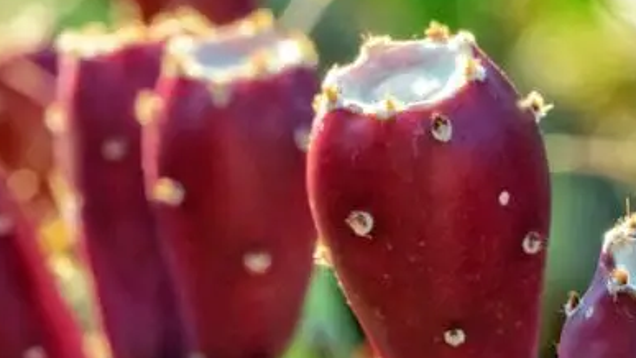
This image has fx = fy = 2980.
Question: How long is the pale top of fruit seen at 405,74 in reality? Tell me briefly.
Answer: It measures roughly 2.3 centimeters.

